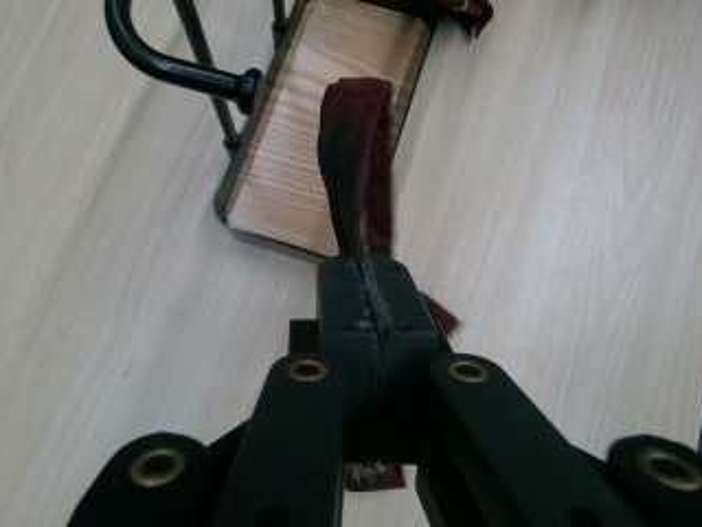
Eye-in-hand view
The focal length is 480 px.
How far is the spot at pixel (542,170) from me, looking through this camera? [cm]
33.4 centimetres
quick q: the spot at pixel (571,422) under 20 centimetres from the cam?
nope
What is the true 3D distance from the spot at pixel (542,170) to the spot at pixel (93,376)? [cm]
32.8 centimetres
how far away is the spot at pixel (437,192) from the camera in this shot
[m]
0.328 metres
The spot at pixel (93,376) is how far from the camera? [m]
0.294 metres
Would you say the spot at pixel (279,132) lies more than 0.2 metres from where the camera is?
yep
